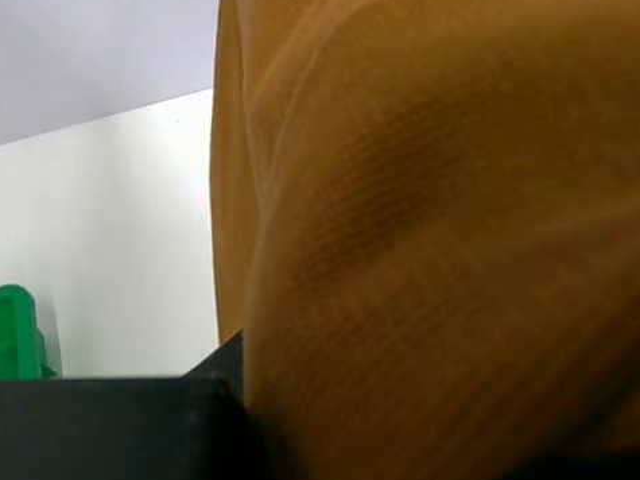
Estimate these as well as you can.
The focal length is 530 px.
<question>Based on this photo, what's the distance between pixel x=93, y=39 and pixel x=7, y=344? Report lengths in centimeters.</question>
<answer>29.3cm</answer>
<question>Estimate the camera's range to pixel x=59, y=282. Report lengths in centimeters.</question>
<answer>46.3cm</answer>
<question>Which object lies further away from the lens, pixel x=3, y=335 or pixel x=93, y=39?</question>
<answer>pixel x=93, y=39</answer>
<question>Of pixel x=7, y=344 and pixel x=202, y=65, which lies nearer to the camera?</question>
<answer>pixel x=7, y=344</answer>
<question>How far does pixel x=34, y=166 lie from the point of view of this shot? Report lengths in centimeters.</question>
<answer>53.7cm</answer>
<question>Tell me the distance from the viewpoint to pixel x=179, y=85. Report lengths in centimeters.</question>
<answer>57.8cm</answer>
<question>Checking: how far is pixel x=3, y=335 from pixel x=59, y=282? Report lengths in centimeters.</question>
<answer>6.6cm</answer>
